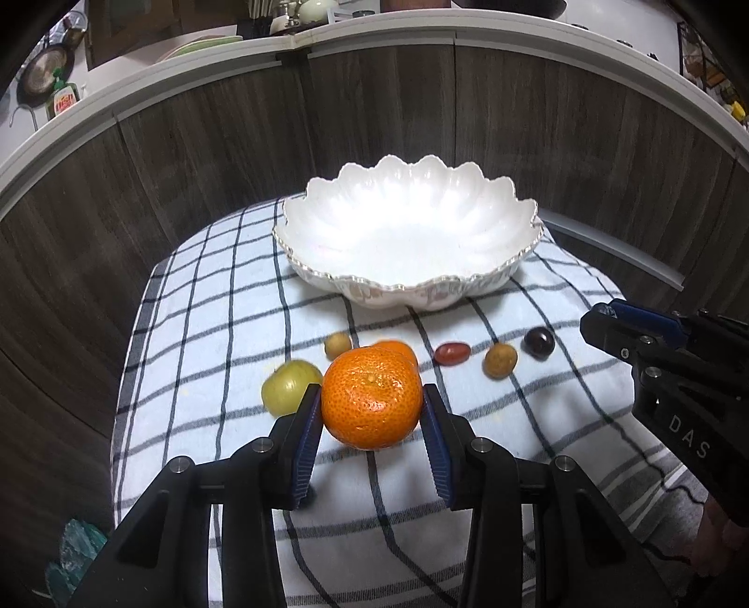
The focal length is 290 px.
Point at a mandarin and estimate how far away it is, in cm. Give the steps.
Position in the image: (370, 397)
Endpoints: (321, 397), (422, 397)
Apparent size = 422 − 321 = 101 px
Physical size ≈ 3.8 cm
Distance from the camera = focal length × physical size ÷ apparent size = 290 × 3.8 ÷ 101 = 10.9 cm
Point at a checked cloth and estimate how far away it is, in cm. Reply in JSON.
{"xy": [224, 311], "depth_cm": 29.4}
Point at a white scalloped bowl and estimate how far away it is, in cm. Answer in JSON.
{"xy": [422, 235], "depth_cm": 34.0}
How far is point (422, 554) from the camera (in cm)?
13.2
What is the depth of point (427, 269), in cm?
29.7
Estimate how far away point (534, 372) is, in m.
0.21
